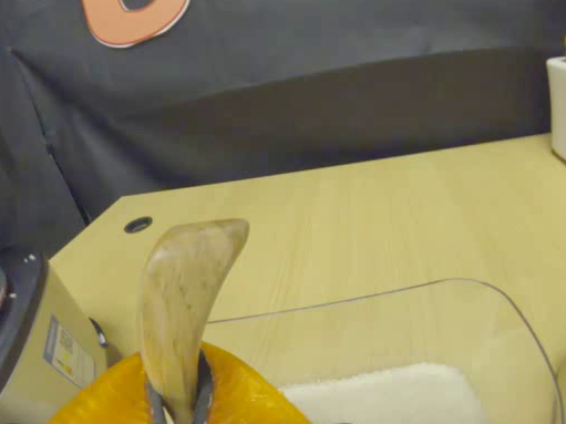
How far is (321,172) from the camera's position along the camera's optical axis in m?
0.633

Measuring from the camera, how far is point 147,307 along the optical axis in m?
0.097

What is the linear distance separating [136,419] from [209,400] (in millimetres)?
23

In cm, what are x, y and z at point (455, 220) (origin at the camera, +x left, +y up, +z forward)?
(-21.3, -1.2, 40.7)

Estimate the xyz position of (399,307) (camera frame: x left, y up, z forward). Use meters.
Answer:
(-0.112, -0.095, 0.315)

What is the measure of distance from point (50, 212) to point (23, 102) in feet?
1.210

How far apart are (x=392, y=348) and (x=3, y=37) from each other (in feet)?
3.699

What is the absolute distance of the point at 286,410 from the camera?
9.4cm

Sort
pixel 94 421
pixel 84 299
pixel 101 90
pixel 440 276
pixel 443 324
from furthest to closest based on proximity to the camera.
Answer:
pixel 101 90, pixel 84 299, pixel 440 276, pixel 443 324, pixel 94 421

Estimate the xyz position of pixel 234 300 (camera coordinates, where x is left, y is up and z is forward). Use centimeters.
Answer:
(4.8, -10.6, 37.4)

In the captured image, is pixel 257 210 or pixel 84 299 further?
pixel 257 210

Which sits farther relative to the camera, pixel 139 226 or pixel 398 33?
pixel 139 226

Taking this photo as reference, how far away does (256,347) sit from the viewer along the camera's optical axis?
1.010 feet

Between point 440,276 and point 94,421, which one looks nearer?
point 94,421

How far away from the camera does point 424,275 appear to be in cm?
34.3

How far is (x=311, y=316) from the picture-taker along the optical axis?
1.087 feet

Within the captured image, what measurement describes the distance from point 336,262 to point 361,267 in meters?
0.031

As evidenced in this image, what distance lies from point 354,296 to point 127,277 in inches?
12.07

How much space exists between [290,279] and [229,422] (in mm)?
303

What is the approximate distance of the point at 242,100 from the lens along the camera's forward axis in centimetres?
64.7

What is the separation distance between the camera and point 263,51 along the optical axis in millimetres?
580

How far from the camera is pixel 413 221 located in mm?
430

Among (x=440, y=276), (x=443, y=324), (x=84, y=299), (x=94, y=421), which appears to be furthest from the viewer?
(x=84, y=299)
